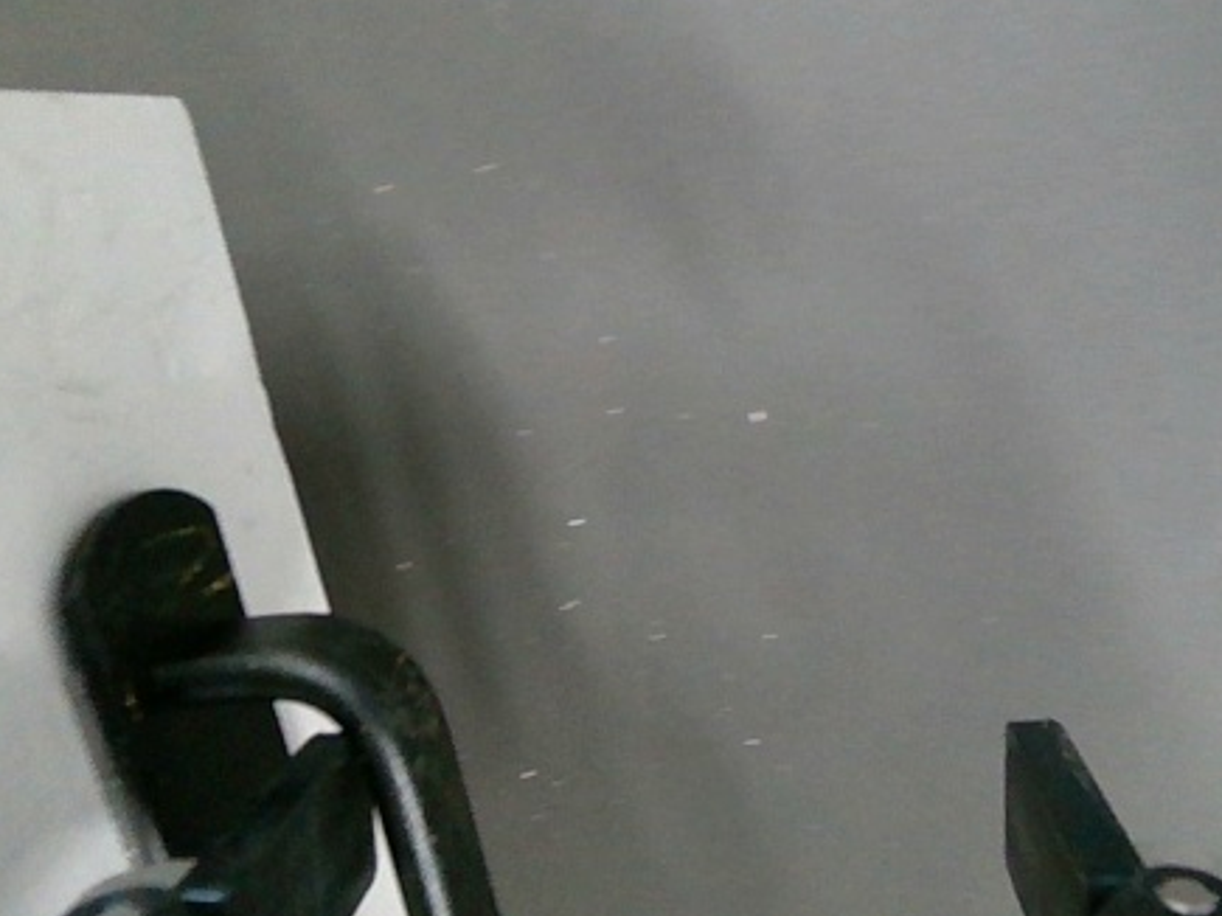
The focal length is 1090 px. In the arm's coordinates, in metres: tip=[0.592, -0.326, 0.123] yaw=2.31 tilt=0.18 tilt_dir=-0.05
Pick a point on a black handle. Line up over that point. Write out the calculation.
Black handle: pixel (391, 768)
Spot straight below the gripper: (790, 510)
Offset right in the image ≈ -0.033 m
Offset up in the image ≈ 0.020 m, after correcting for the viewing angle (in raw pixels, the point is below the landing spot)
Image right, in the arm's axes = (cos(yaw), sin(yaw)) = (cos(2.31), sin(2.31)) = (-0.674, 0.739)
Image up, in the arm's axes = (-sin(yaw), cos(yaw)) = (-0.739, -0.674)
Move = offset right × image right + offset up × image up = -0.033 × (-0.674, 0.739) + 0.020 × (-0.739, -0.674) = (0.007, -0.038) m
Target = tip + move = (0.592, -0.326) + (0.007, -0.038) = (0.599, -0.364) m
Distance to move = √(0.007² + (-0.038)²) = 0.039 m
Lined up before moving (within 0.02 m)? 0.039 ≥ 0.02, so no
